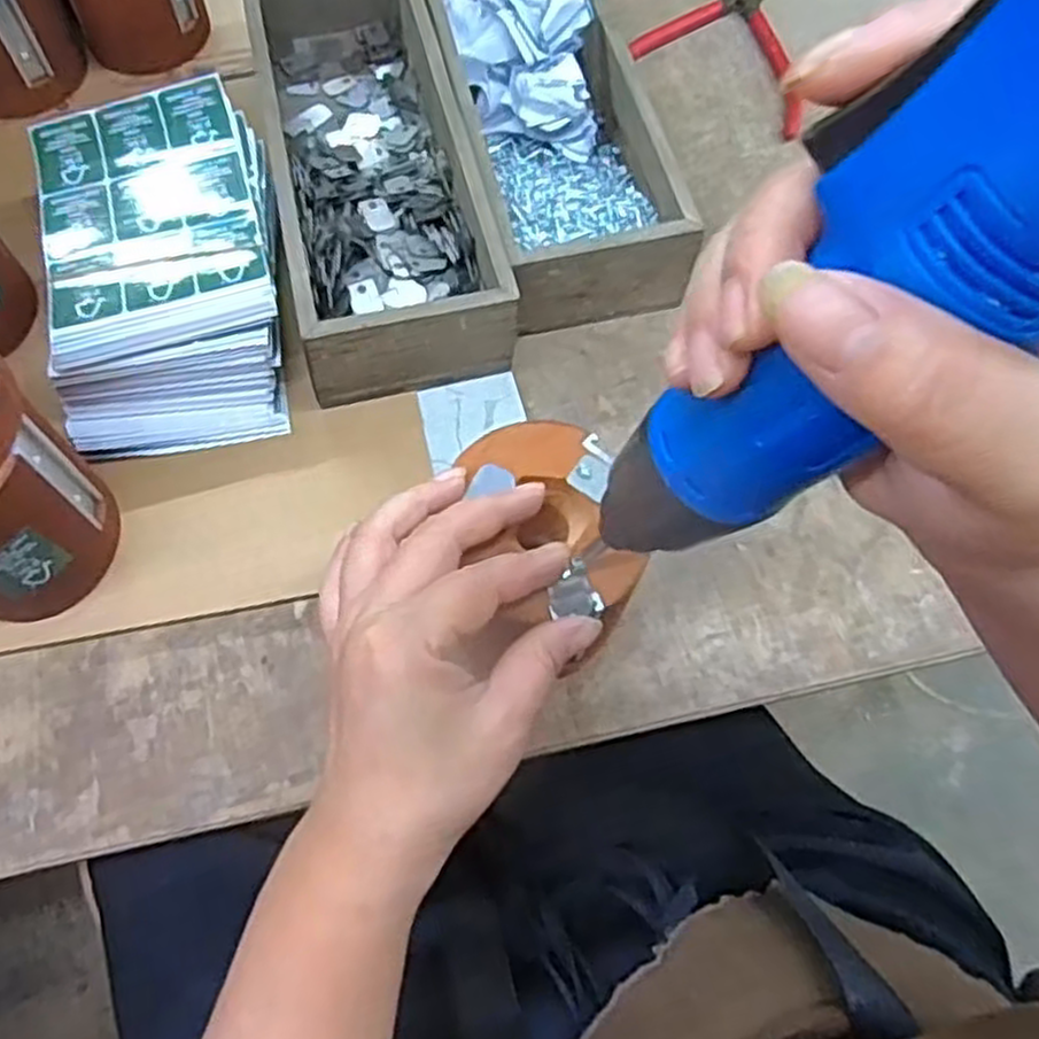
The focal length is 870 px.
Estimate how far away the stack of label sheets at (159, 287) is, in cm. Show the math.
Opposite edges: (145, 91), (173, 453)
True size ≈ 18.8 cm
Apparent size = √((173 - 145)² + (453 - 91)²) = 363 px
Depth = focal length · true size / apparent size = 870 · 18.8 / 363 = 45.1 cm
